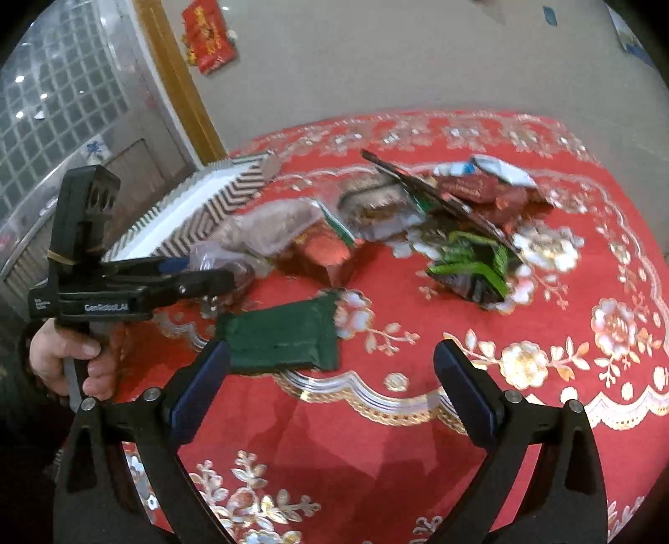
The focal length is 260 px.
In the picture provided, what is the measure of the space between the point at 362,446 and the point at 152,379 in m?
0.18

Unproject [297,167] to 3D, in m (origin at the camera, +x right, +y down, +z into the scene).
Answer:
(-0.054, -0.166, 0.378)

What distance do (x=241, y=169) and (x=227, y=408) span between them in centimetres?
41.1

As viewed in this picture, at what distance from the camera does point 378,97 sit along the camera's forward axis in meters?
0.50

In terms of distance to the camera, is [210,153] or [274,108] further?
[210,153]

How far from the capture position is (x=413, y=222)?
193 mm

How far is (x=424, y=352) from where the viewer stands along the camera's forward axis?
133mm

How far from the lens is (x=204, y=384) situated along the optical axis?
7.9cm

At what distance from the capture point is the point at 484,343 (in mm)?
123

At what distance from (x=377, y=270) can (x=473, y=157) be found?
0.468 ft

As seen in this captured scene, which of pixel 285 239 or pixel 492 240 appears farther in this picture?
pixel 285 239

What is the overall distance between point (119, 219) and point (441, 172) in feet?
2.58

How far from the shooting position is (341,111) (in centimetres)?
56.4

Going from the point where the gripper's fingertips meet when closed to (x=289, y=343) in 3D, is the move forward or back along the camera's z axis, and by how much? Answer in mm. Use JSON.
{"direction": "forward", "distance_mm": 23}

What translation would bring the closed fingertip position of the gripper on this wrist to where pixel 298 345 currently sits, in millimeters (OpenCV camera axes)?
(-21, 6, 20)

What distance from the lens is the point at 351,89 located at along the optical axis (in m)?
0.51

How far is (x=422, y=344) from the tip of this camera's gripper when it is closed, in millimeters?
51

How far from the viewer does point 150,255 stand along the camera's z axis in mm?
240

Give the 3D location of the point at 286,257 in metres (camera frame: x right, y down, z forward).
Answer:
(-0.034, -0.013, 0.190)

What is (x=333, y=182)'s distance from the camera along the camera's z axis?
304 mm

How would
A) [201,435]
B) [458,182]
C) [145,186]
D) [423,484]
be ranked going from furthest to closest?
[145,186], [458,182], [201,435], [423,484]

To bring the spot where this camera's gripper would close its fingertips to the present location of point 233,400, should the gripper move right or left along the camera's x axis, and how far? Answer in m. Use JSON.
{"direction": "left", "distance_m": 0.063}

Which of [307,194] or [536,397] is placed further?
[307,194]

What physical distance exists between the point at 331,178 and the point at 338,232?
0.520ft

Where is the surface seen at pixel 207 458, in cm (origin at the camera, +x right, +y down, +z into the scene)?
(-7.7, 11.5, 11.6)

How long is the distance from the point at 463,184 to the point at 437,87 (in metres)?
0.45

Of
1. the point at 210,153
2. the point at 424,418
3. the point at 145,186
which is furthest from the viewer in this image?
the point at 210,153
